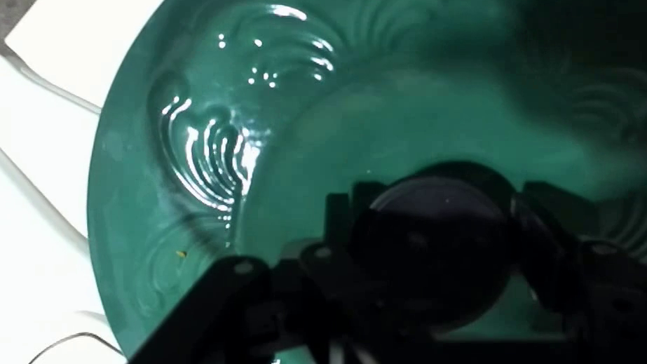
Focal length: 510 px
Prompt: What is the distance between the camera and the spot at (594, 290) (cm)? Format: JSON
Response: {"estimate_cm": 10.0}

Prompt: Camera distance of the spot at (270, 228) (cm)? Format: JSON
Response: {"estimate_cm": 17.5}

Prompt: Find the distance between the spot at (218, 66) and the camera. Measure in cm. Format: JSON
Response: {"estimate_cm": 16.9}

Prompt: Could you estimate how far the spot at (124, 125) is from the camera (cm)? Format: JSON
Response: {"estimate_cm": 17.6}

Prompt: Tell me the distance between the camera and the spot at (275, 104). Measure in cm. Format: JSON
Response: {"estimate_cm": 17.2}

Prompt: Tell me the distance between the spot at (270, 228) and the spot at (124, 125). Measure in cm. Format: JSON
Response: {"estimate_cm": 6.1}

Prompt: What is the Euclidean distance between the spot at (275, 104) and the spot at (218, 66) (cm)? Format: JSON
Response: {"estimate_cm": 2.2}

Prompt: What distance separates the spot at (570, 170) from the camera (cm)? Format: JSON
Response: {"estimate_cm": 16.8}

